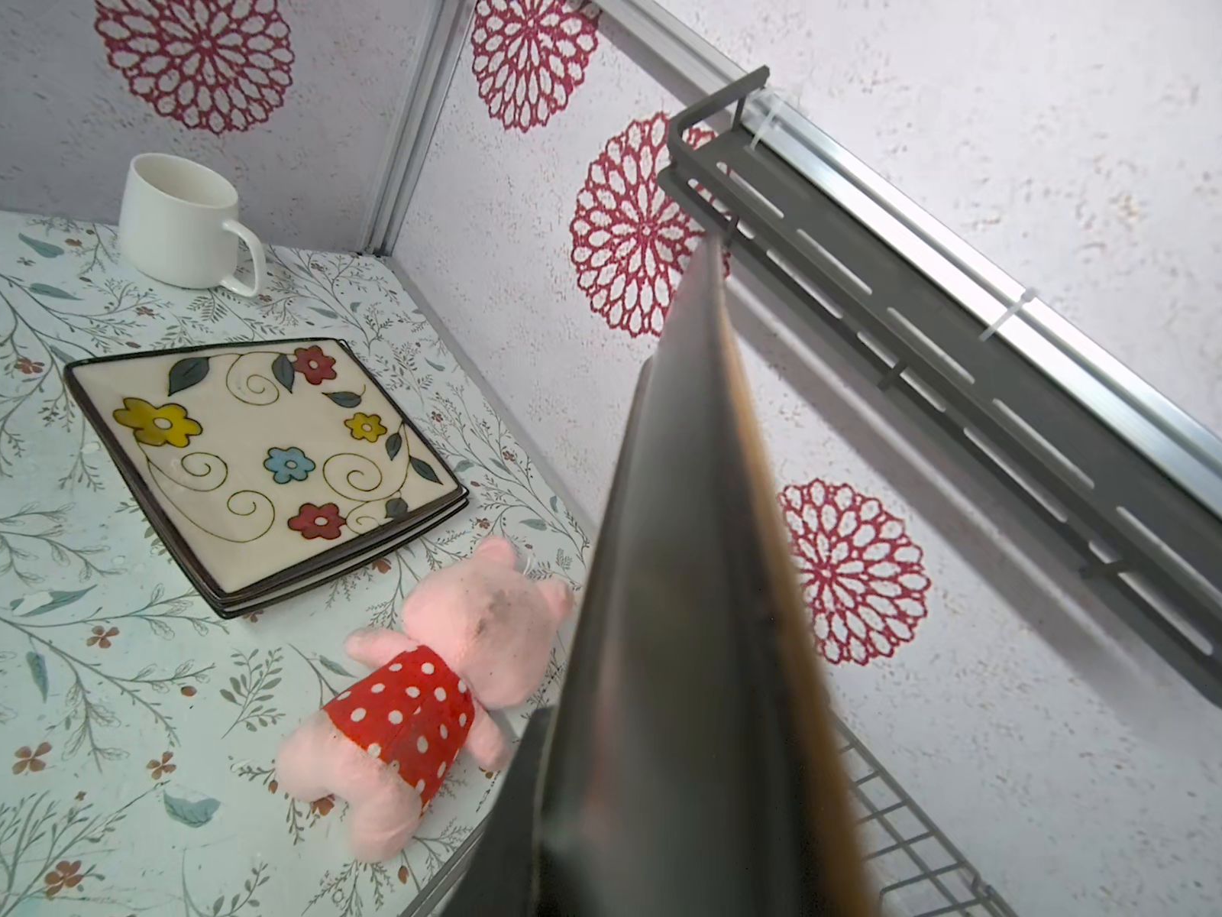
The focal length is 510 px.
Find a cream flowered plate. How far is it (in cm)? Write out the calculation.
Location: (276, 463)
Opposite edges: (144, 510), (368, 374)
Span in the image = √((368 - 144)² + (510 - 374)²) = 262 px
Physical span ≈ 22.4 cm
Depth = focal length × physical span / span in the image = 510 × 22.4 / 262 = 43.6 cm
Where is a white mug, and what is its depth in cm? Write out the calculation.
Location: (184, 231)
Opposite edges: (186, 286), (205, 166)
Span in the image = √((205 - 186)² + (286 - 166)²) = 121 px
Physical span ≈ 11.6 cm
Depth = focal length × physical span / span in the image = 510 × 11.6 / 121 = 48.9 cm
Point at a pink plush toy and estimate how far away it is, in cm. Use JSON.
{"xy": [377, 750], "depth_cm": 28.3}
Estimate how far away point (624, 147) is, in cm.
55.5
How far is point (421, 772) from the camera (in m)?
0.295
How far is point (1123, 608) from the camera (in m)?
0.291
